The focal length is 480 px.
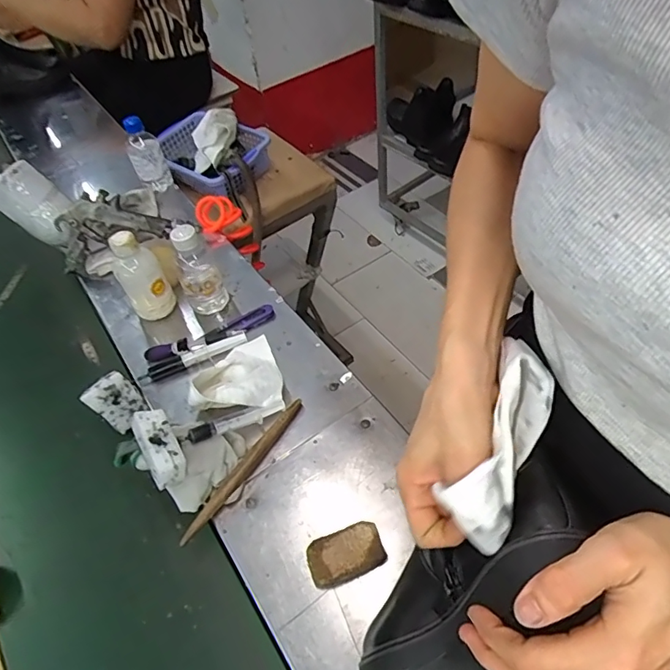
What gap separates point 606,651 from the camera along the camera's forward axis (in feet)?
0.719

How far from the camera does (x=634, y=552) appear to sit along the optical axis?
0.747 ft

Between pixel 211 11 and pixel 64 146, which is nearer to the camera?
pixel 64 146

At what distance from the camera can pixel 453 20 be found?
1.225 m

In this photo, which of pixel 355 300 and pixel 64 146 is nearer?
pixel 64 146

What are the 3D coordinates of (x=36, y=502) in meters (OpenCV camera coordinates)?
(-0.363, 0.204, 0.586)

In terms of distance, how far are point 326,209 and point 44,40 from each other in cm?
108.5

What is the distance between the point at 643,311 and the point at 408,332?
1483 millimetres

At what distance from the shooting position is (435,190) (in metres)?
2.218

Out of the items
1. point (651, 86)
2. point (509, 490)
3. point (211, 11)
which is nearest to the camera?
point (651, 86)

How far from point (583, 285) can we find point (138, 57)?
1.537 metres

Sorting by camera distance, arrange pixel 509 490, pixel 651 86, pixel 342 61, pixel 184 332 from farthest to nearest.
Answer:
pixel 342 61, pixel 184 332, pixel 509 490, pixel 651 86

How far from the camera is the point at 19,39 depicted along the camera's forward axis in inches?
58.26

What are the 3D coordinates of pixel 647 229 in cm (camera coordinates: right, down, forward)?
(11.9, -4.0, 18.3)

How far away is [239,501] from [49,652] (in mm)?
232

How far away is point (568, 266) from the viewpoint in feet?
0.691

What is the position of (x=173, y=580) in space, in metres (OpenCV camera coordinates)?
(-0.170, 0.258, 0.505)

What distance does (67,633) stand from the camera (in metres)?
0.493

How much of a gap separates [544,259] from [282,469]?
400 mm

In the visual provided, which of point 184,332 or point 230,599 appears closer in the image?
point 230,599

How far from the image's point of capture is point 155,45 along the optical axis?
1338 millimetres

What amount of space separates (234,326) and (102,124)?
924 millimetres

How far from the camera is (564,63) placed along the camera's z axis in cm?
21.1
